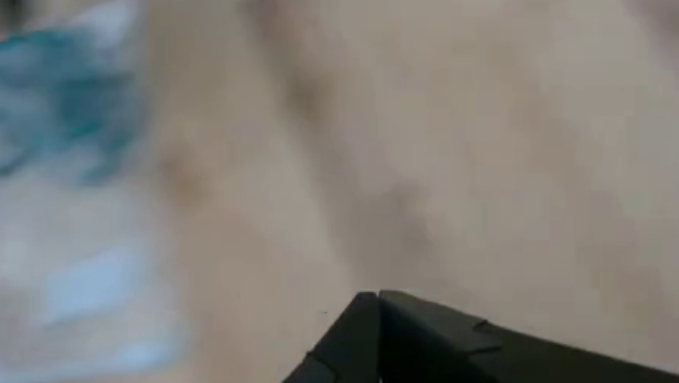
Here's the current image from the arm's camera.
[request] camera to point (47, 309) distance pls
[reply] 18.6 cm.
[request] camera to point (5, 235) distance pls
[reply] 19.6 cm.
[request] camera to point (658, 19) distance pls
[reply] 18.2 cm.
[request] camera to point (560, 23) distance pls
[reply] 18.6 cm.
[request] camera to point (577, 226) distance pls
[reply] 16.8 cm.
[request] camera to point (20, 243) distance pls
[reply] 19.4 cm.
